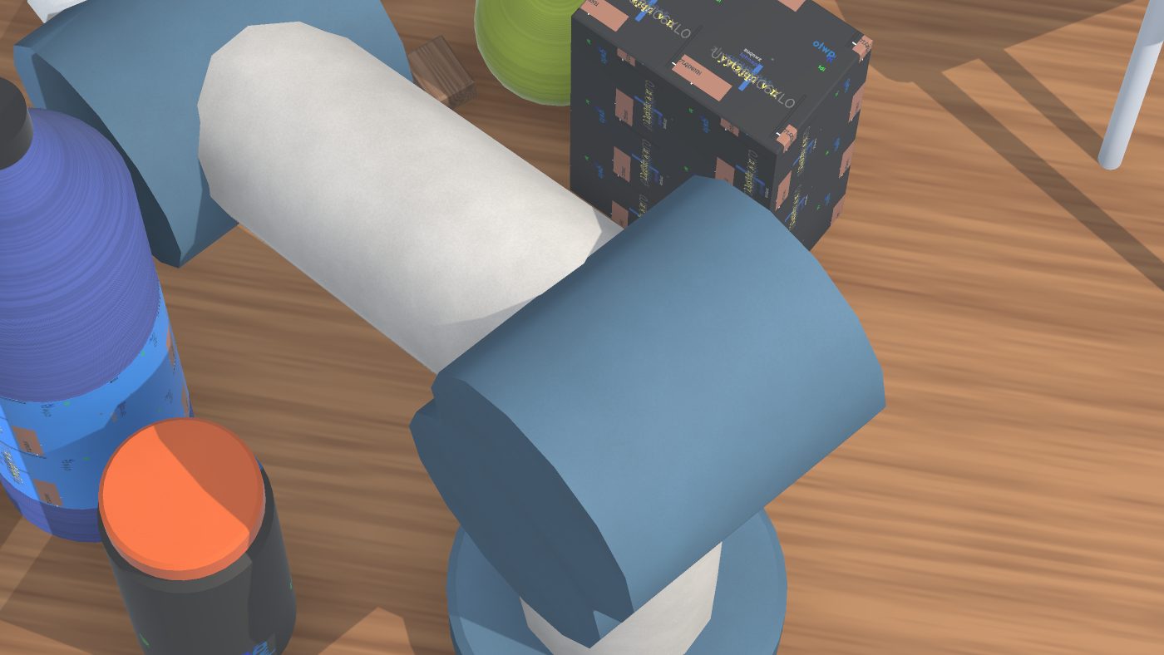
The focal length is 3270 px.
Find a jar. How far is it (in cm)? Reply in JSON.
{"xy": [196, 542], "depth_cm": 125.0}
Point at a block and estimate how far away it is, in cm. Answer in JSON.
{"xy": [441, 73], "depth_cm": 148.1}
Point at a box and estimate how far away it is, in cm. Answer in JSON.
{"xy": [716, 105], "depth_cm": 131.4}
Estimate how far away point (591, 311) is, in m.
1.11
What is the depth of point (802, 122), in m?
1.31
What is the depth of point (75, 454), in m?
1.31
